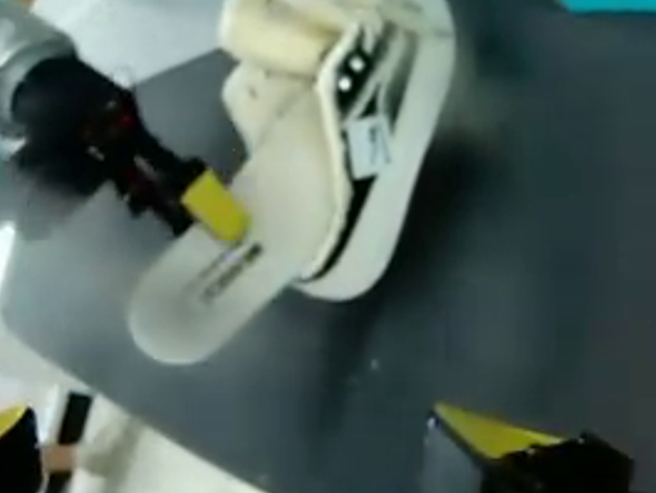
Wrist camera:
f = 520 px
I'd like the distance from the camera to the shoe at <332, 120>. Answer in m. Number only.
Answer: 0.285
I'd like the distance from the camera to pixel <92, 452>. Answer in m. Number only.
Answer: 1.462
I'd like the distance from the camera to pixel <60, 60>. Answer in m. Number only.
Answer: 0.314
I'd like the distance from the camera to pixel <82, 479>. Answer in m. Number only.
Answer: 1.614
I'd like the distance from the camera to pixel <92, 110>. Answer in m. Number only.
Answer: 0.290
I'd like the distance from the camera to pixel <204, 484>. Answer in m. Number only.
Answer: 1.299
